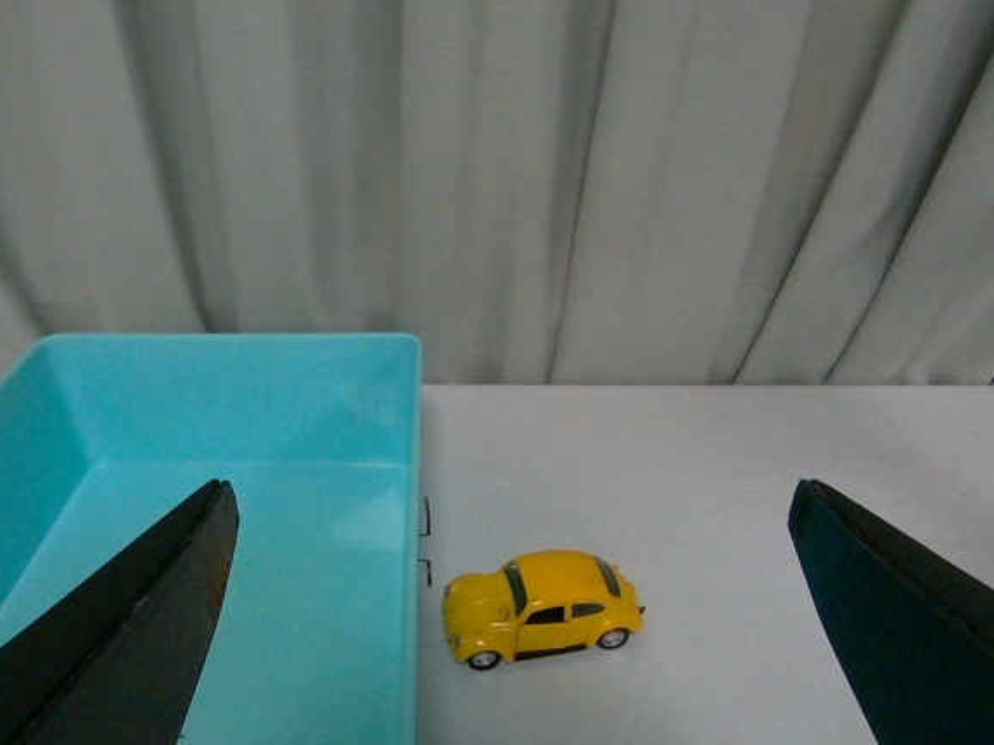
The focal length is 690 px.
The estimated width of the yellow beetle toy is 5.1 cm.
The z-distance from the camera to the yellow beetle toy is 34.3 cm.
Measured end to end, the yellow beetle toy is approximately 10.4 cm.
